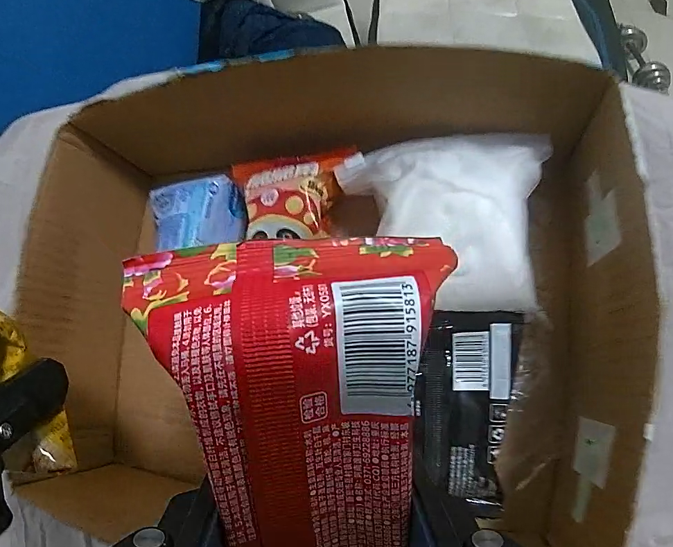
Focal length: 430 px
At what distance from the camera does the spot at (x=348, y=251) appear (millimetres)? Roughly is fine.
Answer: 98
So how far away from us is the spot at (x=104, y=431) in this picture (millimetres)? Roughly is fine.
Answer: 270
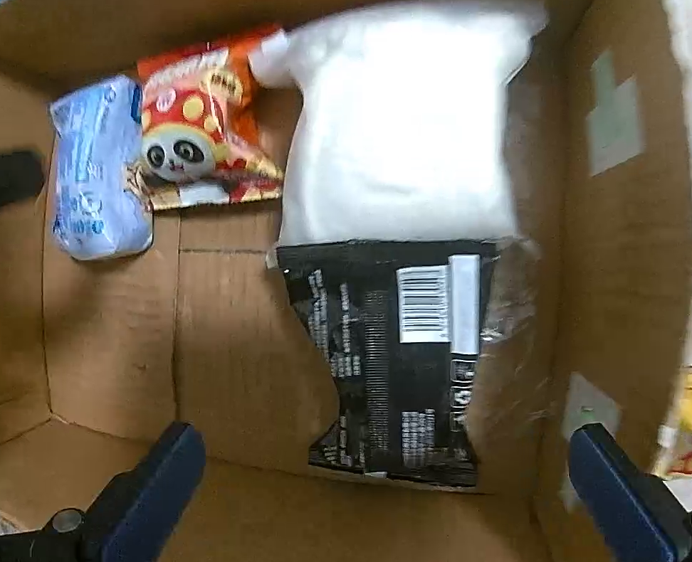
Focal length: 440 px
At what distance from the camera does the spot at (x=77, y=496) appear (millimetres)? Roughly is fine.
Answer: 171
So how far away from us is the spot at (x=437, y=425) in this picture (millimetres)? Roughly is fine.
Answer: 170
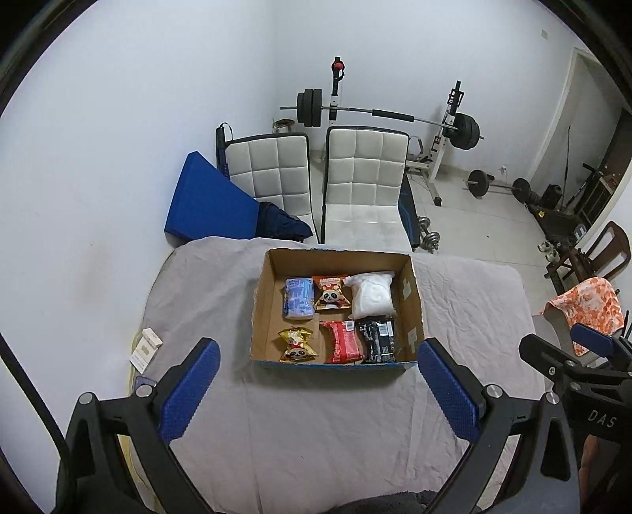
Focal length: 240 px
At what distance from the camera does the spot at (x=234, y=458) appear (millimetres)? Roughly is fine.
Answer: 362
So how far away from us is the spot at (x=279, y=402) in this picture (millimetres)? Roughly is fine.
Answer: 441
